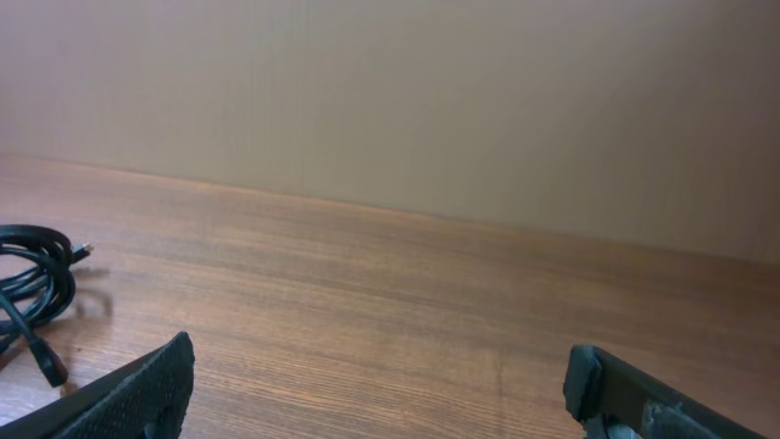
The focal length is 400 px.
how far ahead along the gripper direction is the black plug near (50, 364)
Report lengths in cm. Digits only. 14.0
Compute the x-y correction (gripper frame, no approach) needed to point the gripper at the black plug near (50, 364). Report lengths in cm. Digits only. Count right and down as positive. [-24.4, 14.2]
